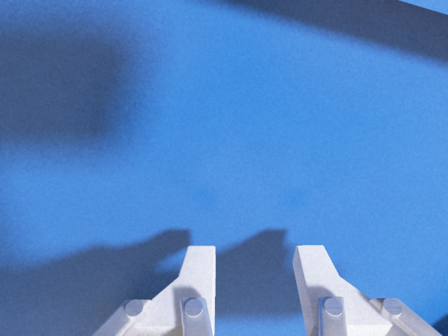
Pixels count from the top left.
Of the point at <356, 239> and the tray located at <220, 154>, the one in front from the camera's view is the tray located at <220, 154>.
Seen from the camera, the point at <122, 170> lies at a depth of 0.10 m.
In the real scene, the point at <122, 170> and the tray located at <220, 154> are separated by 0.03 m, point to point.
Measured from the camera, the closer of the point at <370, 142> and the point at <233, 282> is the point at <370, 142>.
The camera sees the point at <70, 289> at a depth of 0.14 m.
